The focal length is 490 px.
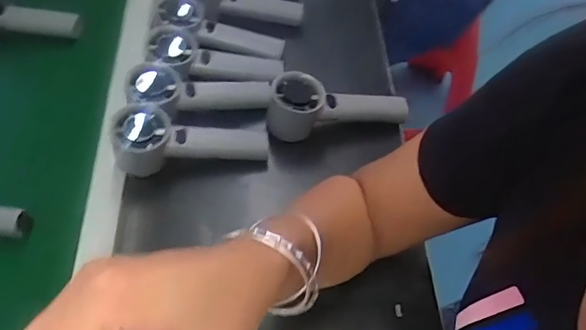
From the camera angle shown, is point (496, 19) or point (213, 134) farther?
point (496, 19)

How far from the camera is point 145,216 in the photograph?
1.603 ft

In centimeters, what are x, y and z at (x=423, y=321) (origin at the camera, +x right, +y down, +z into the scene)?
(12.6, 15.0, 47.0)

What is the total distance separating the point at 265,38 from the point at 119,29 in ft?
0.870

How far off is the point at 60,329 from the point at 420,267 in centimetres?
38.2

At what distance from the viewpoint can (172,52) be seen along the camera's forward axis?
54.2 cm

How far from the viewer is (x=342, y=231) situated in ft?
1.243

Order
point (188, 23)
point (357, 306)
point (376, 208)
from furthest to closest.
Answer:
point (188, 23)
point (357, 306)
point (376, 208)

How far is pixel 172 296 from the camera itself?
0.642 feet

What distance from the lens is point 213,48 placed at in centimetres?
58.4

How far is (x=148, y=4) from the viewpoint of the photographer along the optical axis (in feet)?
2.283

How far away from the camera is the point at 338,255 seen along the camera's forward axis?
381 mm

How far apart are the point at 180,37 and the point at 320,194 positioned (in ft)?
0.914

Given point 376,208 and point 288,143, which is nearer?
point 376,208

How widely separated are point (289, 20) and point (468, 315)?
433mm

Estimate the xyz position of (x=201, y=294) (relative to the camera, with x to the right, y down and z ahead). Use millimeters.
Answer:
(-38, 53, 202)

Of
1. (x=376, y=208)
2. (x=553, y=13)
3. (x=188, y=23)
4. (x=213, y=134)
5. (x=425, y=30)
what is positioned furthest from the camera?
(x=553, y=13)

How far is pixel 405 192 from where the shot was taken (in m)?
0.367

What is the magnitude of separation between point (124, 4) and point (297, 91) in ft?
1.143

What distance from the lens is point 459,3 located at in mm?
918

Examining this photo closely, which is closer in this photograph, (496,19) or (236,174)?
(236,174)

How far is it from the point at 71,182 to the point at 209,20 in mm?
255

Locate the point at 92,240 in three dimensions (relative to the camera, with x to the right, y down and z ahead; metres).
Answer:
(-0.198, 0.075, 0.484)
